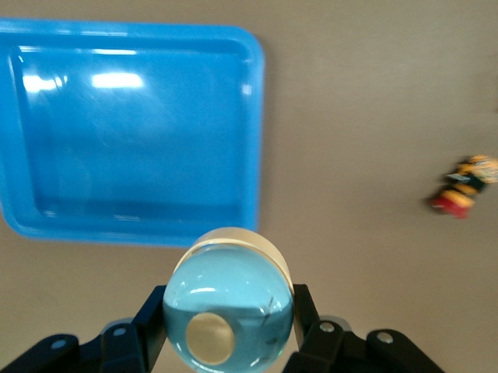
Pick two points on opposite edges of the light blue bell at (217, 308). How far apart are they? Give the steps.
Actual size ≈ 5.6 cm
Edge pixels: (163, 308), (292, 308)
Size in pixels = 292 − 163 = 129 px
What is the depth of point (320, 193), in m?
0.398
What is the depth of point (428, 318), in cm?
44.6
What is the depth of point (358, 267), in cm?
42.7
